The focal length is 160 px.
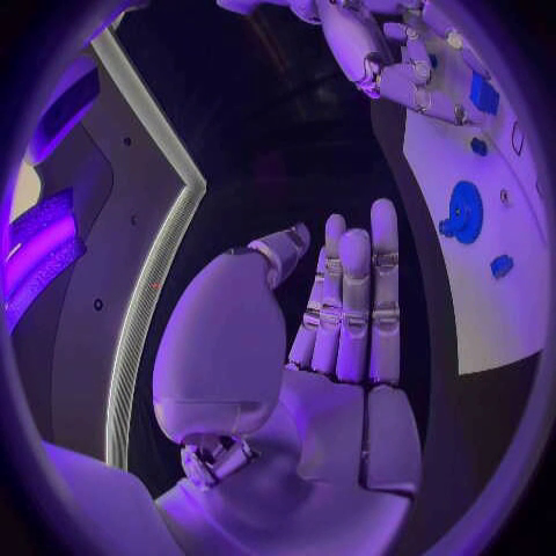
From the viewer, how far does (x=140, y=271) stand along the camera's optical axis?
878mm

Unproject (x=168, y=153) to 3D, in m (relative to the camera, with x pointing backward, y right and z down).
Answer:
(-1.028, -1.004, -0.910)

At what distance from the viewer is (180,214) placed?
1148 millimetres

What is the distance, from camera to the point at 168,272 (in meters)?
1.00

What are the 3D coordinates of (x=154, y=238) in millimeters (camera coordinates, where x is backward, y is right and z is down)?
(-990, -988, -264)

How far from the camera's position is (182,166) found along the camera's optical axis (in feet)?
3.85

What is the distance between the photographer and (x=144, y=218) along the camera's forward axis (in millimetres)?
897

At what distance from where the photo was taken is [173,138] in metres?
1.04

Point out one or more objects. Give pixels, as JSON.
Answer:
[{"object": "disc", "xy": [463, 211]}]

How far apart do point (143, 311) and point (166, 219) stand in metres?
0.63

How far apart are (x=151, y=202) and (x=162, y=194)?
12.9 cm

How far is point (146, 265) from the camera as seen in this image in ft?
2.97

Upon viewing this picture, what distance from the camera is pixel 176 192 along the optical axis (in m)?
1.16
